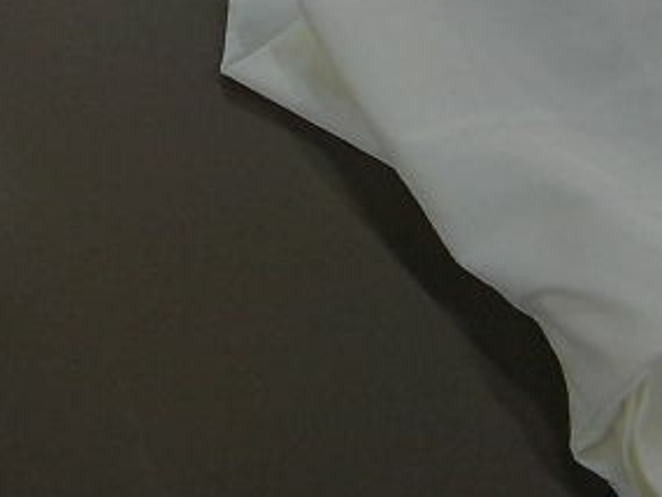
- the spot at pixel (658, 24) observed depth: 39.8 cm
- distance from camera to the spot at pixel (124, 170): 37.1 cm
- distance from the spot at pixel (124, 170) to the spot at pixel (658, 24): 19.6 cm
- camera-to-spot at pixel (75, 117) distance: 37.5 cm
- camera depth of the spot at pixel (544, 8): 39.8 cm
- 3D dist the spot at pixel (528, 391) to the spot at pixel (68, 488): 14.9 cm
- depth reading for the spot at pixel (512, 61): 38.9 cm
